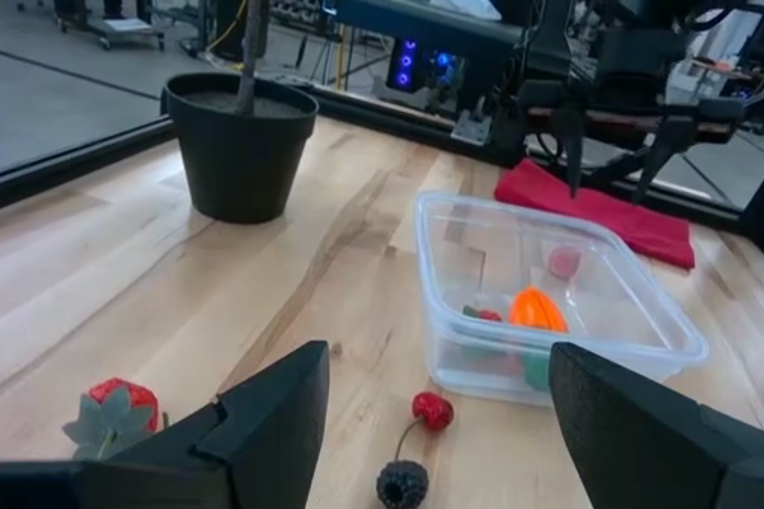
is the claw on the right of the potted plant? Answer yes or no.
yes
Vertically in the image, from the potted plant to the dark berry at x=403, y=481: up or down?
down
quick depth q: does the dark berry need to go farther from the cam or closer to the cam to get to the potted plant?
farther
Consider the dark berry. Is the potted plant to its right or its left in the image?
left
